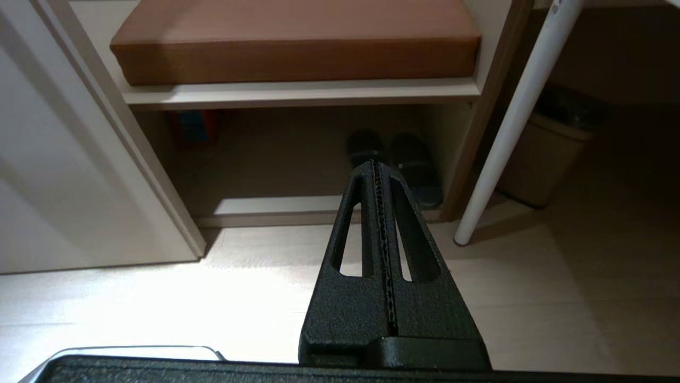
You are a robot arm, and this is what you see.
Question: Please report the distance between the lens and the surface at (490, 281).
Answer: Around 85.3 cm.

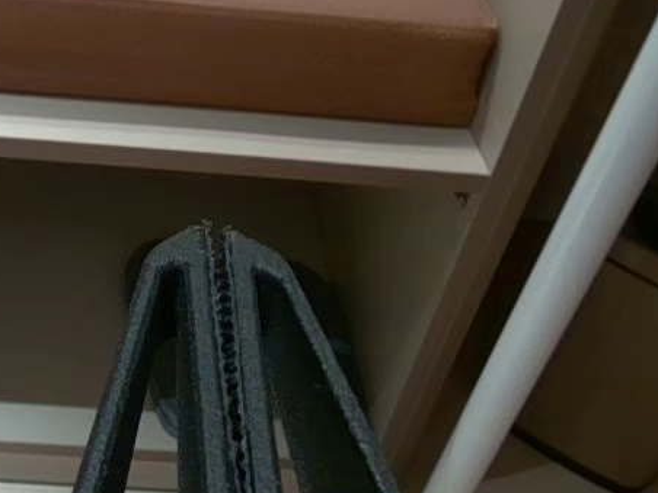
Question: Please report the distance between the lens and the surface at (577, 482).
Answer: Around 107.6 cm.

